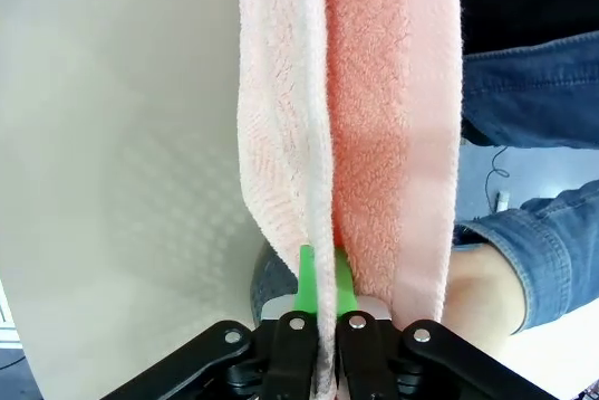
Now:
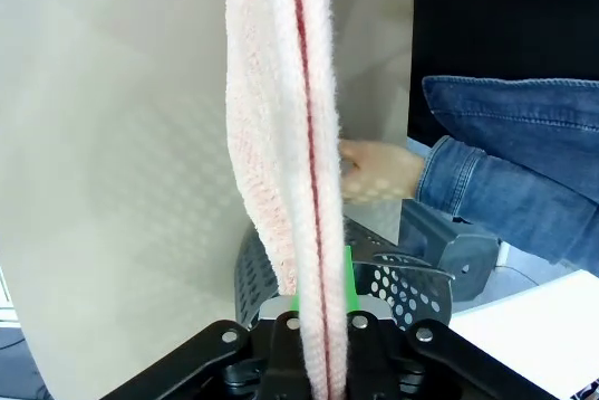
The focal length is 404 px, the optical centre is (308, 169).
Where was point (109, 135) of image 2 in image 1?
[123, 149]
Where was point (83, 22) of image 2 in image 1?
[98, 30]
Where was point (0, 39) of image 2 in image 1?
[8, 44]
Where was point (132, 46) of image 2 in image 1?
[149, 56]
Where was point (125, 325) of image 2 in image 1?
[134, 346]
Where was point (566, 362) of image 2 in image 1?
[561, 370]
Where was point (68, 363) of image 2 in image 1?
[73, 386]
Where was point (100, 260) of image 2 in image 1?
[110, 279]
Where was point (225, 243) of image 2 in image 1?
[241, 259]
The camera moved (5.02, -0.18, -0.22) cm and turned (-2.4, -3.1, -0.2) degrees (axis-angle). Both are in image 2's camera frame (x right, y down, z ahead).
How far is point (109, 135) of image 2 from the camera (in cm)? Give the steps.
In image 1: (123, 149)
Lens distortion: too large to triangulate
Depth ≈ 45.2 cm
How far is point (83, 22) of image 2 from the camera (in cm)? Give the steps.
In image 1: (98, 30)
Lens distortion: too large to triangulate
Depth ≈ 40.7 cm
